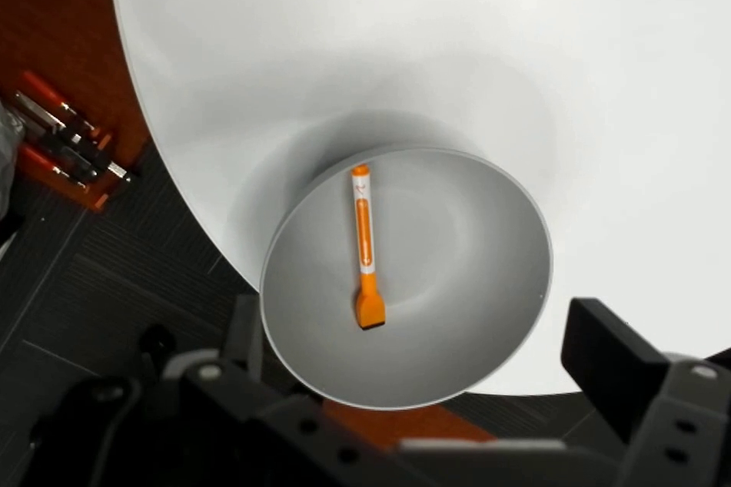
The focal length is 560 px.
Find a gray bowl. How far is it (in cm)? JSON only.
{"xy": [459, 228], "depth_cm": 37.8}
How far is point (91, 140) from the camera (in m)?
1.042
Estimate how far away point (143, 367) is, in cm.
125.9
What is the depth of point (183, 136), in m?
0.336
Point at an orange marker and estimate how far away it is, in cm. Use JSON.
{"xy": [370, 307], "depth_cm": 37.9}
